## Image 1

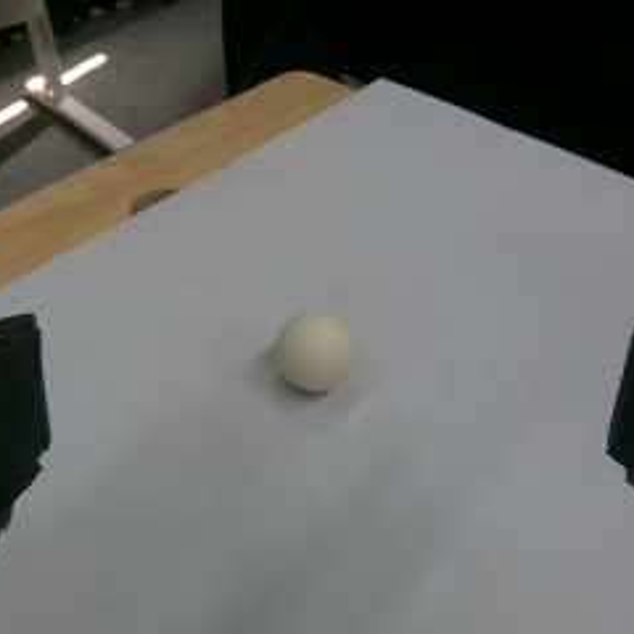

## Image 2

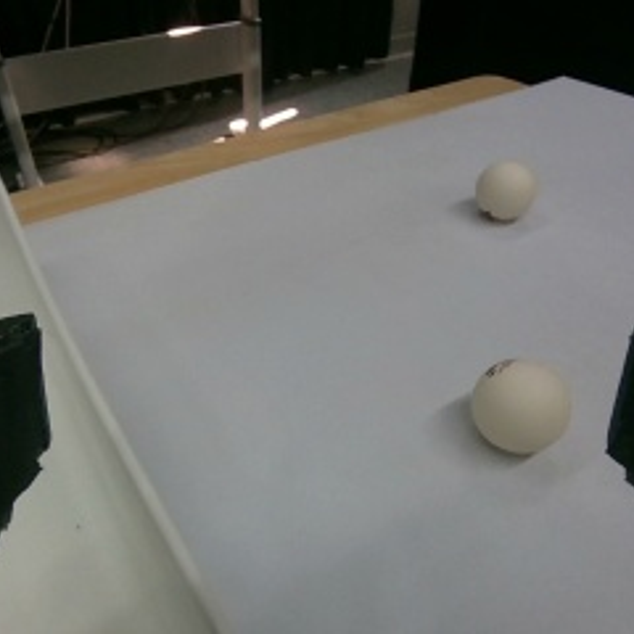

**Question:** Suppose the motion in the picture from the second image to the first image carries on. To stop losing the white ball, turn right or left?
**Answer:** left

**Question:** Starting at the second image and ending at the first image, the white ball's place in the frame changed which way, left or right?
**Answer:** left

